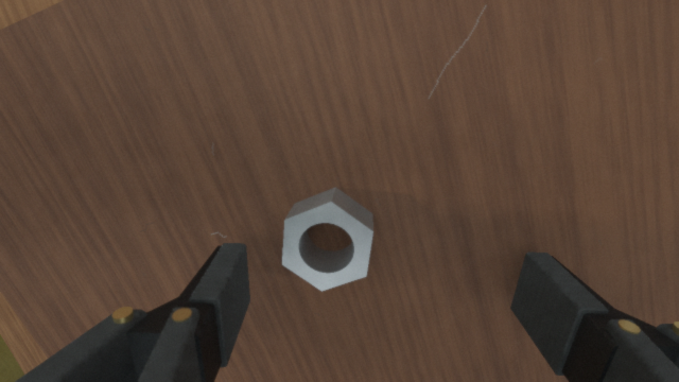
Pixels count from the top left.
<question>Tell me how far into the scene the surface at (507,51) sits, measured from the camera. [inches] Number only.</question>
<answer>4.5</answer>
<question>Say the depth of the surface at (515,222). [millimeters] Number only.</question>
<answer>132</answer>
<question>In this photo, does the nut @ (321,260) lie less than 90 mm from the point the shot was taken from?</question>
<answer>no</answer>
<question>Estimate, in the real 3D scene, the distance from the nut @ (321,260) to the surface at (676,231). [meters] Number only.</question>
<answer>0.135</answer>
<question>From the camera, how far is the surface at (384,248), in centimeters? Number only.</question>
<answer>14.0</answer>
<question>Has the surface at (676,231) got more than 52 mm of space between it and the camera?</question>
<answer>yes</answer>
